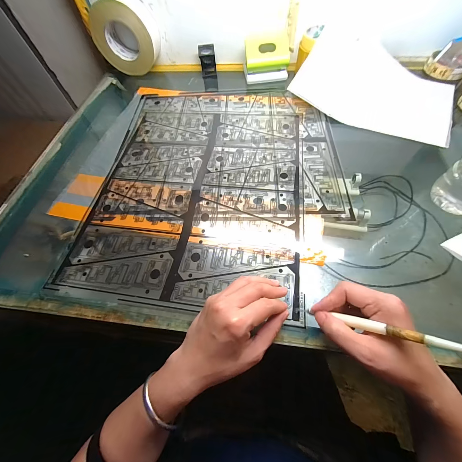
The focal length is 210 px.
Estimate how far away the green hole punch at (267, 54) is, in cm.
48.8
